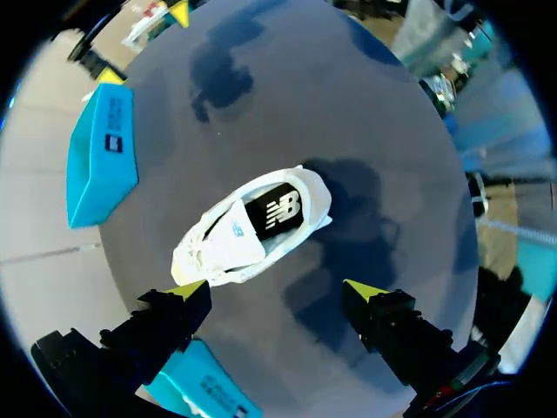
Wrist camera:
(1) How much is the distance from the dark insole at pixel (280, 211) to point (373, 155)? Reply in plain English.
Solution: About 16.8 cm.
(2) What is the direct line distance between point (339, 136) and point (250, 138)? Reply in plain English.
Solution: Estimated: 14.4 cm.
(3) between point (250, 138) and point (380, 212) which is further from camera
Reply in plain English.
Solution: Point (250, 138), by depth.
